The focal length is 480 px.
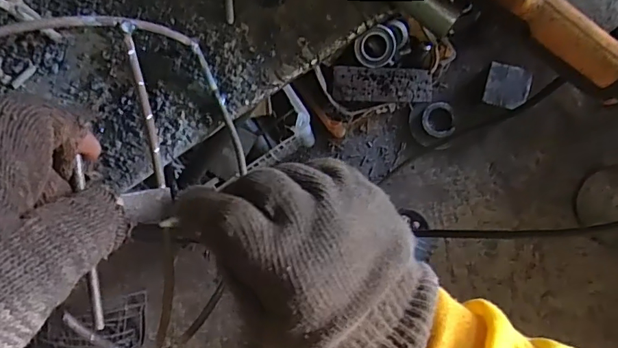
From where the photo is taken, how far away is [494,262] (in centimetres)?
116.9

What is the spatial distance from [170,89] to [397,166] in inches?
35.94

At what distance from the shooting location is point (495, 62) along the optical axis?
1093 millimetres

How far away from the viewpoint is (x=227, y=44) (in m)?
0.342

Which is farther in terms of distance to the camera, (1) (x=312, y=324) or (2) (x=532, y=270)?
(2) (x=532, y=270)

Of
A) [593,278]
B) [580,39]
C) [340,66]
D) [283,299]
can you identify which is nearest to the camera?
[283,299]

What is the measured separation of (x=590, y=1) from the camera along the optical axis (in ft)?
3.797

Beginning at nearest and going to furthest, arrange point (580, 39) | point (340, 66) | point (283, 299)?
point (283, 299)
point (580, 39)
point (340, 66)

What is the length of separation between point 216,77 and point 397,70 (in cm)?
75.0

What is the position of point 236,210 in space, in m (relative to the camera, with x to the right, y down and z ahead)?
(-0.033, 0.017, 0.221)

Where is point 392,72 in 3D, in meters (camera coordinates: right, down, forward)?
(0.176, -0.215, 1.022)

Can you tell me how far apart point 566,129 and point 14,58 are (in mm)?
1167

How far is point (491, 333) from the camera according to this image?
0.241m

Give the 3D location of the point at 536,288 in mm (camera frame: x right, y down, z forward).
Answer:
(544, 274, 1157)

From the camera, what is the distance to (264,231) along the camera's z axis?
0.217 metres

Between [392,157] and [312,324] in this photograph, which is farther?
[392,157]

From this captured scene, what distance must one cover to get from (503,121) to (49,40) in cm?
104.0

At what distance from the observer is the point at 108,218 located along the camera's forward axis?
0.717 ft

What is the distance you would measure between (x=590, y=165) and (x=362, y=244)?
3.730 feet

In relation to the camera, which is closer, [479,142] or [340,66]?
[340,66]

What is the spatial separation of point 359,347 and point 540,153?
106.6 cm

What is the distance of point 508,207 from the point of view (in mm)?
1171

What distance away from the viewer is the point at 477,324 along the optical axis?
25.1 centimetres
